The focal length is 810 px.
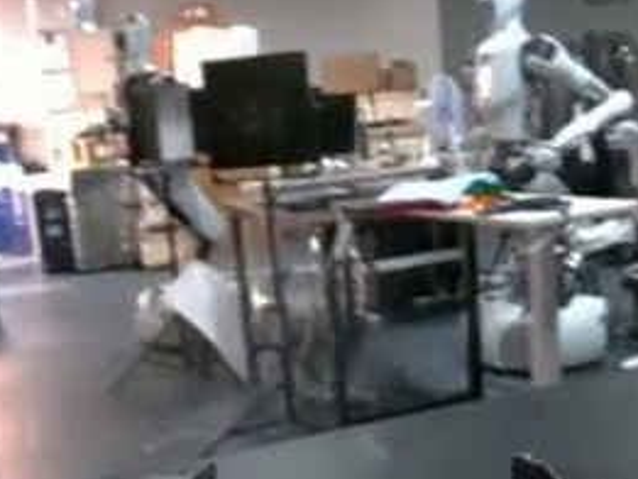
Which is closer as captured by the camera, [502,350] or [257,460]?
[257,460]

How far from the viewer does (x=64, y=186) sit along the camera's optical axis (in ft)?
20.808

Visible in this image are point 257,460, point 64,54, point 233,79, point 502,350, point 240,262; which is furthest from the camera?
point 64,54

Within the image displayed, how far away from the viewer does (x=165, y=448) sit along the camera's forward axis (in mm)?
2742

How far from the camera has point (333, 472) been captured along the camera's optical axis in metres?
0.599

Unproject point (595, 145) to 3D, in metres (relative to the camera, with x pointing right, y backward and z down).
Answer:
(1.028, -2.980, -0.347)

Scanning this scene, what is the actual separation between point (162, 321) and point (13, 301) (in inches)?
77.36

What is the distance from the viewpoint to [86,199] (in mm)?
6250

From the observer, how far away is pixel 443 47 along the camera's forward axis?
261.98 inches

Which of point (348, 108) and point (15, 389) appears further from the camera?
point (348, 108)

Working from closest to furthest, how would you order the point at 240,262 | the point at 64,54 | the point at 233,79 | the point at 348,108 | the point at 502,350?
the point at 233,79, the point at 502,350, the point at 240,262, the point at 348,108, the point at 64,54

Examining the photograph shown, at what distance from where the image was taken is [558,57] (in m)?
2.886

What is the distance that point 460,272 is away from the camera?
432.5cm

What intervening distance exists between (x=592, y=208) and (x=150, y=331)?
8.499 feet

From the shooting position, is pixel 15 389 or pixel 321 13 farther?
pixel 321 13

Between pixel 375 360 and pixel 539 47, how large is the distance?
1.437 meters

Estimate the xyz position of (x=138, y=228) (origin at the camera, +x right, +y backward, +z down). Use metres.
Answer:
(-1.378, -6.181, -0.077)

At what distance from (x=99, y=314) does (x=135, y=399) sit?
5.635 feet

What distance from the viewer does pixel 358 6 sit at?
21.571 feet

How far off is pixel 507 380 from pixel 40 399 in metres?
1.932

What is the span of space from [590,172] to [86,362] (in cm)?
244.3

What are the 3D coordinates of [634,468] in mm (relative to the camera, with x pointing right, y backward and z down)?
(229, -566, 165)

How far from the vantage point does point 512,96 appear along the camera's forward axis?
9.892 feet
